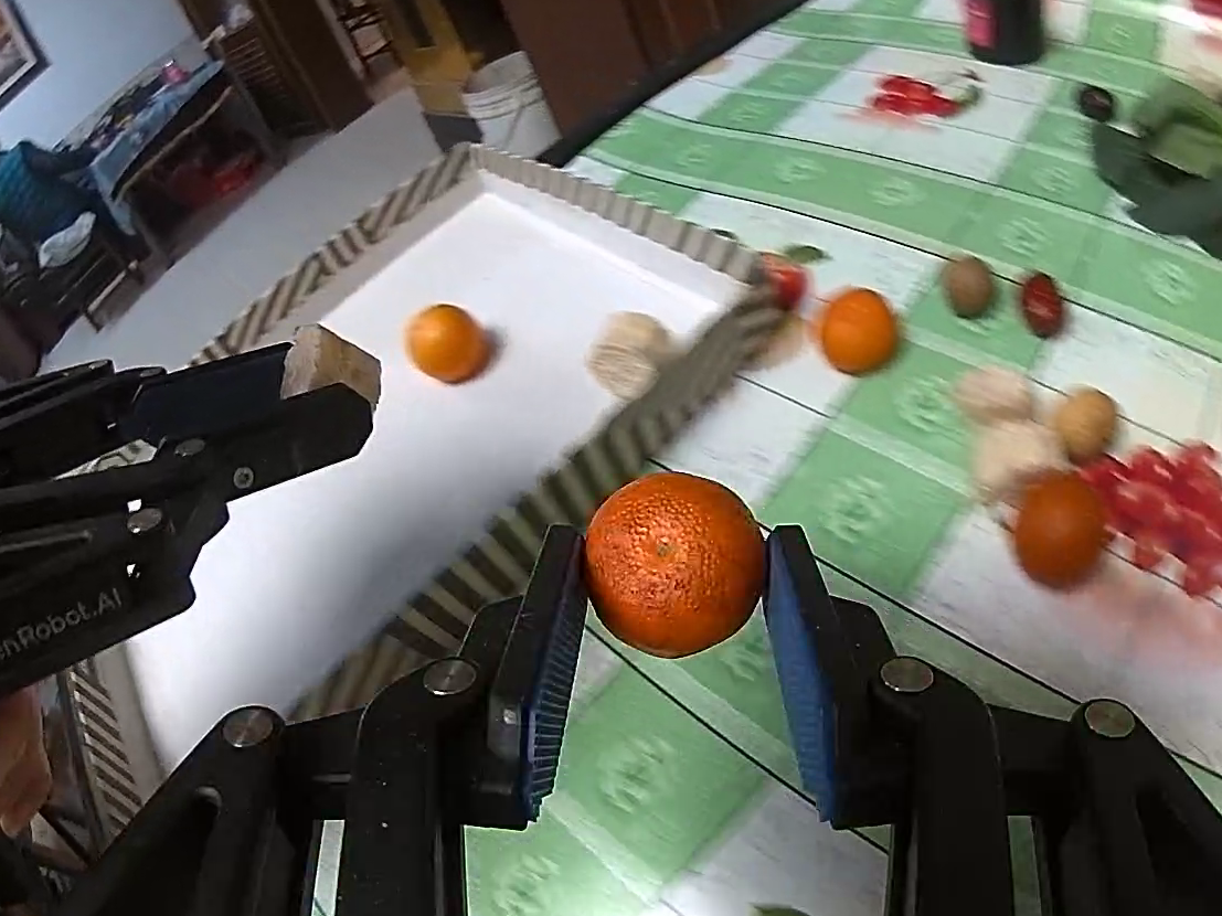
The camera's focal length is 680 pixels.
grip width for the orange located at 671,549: 3.1 centimeters
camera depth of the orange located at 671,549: 10.9 centimeters
